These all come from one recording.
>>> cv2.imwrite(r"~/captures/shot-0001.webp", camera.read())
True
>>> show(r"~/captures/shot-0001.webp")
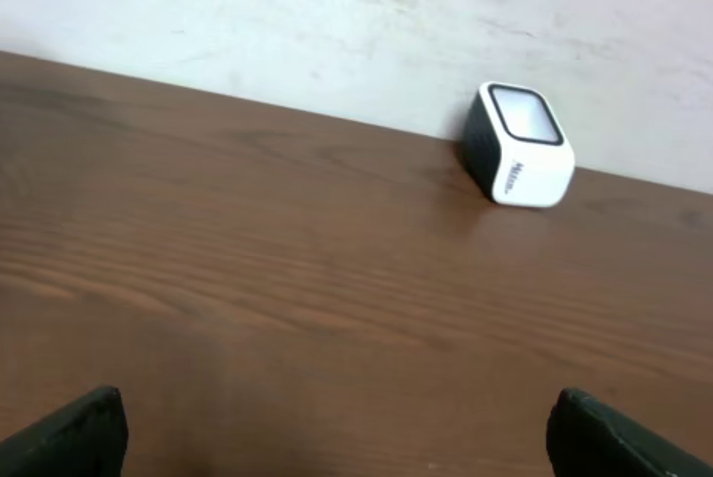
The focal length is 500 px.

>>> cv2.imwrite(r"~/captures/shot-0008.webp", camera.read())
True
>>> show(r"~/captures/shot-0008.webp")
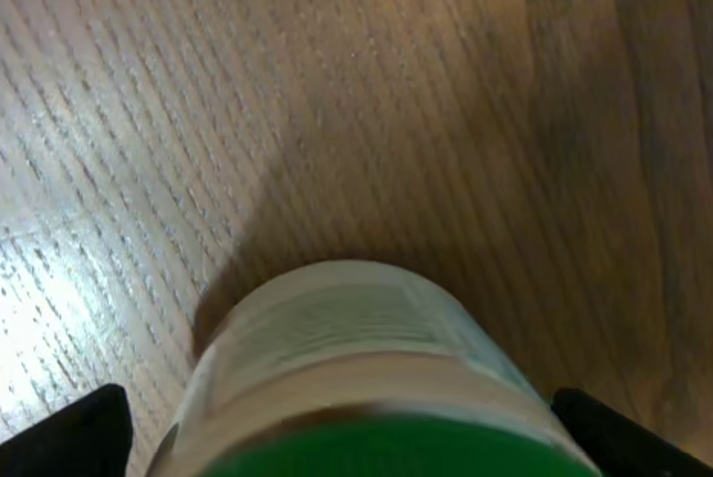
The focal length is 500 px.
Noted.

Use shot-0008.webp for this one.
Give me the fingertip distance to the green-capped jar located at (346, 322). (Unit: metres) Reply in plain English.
It's 0.024 meters.
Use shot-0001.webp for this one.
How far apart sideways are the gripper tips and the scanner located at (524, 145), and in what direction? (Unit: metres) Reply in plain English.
Around 0.182 meters right.
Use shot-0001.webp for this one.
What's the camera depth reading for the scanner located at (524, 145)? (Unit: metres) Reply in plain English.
It's roughly 0.475 meters from the lens.
